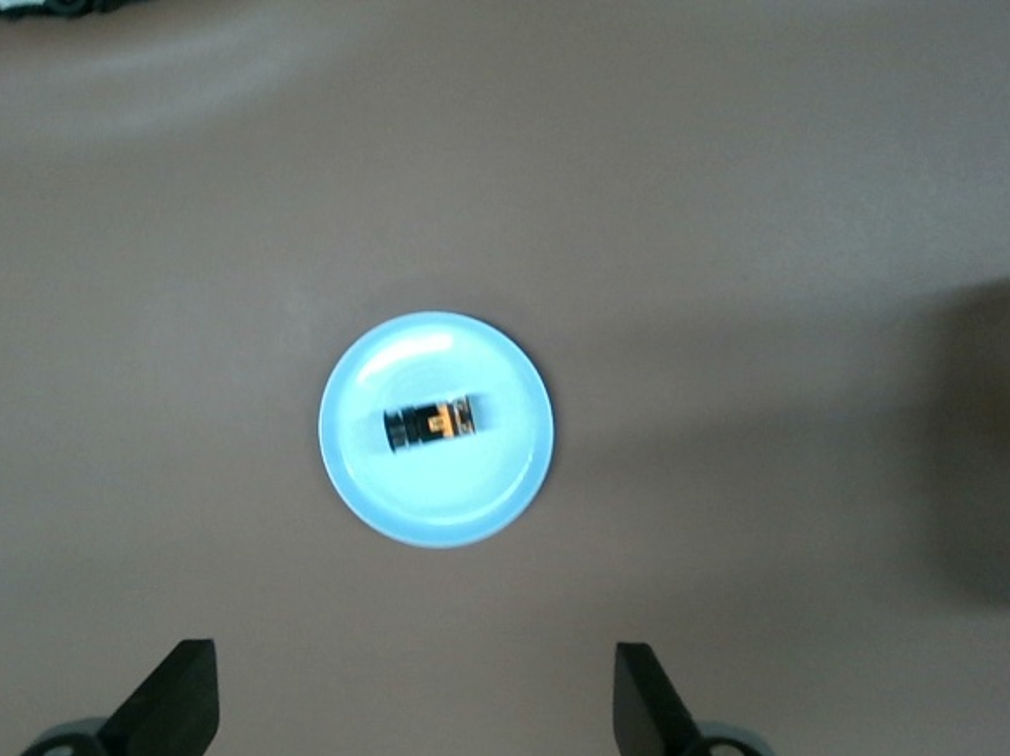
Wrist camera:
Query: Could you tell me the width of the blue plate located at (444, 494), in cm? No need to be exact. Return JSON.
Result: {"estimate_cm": 18}
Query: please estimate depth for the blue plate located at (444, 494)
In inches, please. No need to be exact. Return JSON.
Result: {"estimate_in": 22}
